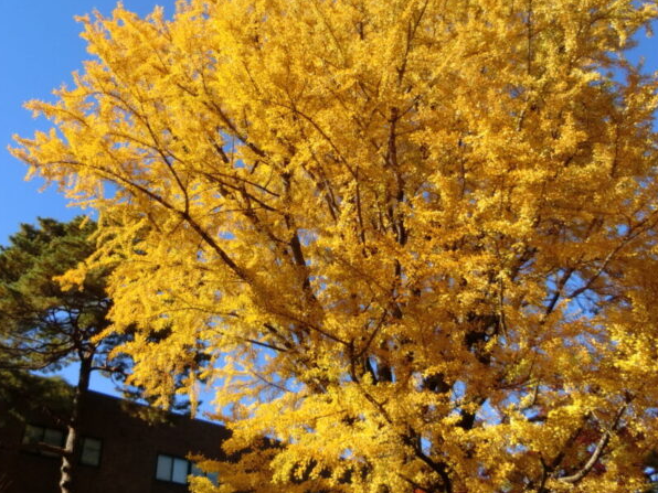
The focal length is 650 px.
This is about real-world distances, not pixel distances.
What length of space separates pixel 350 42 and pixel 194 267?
206 cm

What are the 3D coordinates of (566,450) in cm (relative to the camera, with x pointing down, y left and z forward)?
(131, -153, 437)

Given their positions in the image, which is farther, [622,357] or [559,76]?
[559,76]

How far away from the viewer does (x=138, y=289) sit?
4.93 meters

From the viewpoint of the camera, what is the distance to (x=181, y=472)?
18.7m

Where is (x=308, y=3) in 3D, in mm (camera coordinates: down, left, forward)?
(-2034, 171, 5334)

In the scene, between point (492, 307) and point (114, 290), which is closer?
point (492, 307)

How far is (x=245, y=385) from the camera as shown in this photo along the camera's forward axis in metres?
5.88

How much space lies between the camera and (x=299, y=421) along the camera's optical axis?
174 inches

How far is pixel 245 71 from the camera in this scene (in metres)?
4.18

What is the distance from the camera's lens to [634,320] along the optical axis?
392cm

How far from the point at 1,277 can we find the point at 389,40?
47.9ft

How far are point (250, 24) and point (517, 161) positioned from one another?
7.71ft

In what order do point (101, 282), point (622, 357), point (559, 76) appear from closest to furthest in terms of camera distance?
point (622, 357) < point (559, 76) < point (101, 282)

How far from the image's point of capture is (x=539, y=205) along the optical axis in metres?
4.16

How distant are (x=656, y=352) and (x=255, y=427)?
2.54 metres

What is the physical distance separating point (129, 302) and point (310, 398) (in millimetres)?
1706

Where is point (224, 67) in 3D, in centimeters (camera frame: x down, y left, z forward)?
(-118, 69, 421)

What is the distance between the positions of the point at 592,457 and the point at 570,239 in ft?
5.20

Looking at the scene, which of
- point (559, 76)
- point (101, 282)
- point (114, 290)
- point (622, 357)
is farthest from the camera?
point (101, 282)

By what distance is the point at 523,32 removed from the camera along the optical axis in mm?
5048

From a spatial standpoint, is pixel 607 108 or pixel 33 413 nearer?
pixel 607 108

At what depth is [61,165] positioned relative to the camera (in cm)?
461
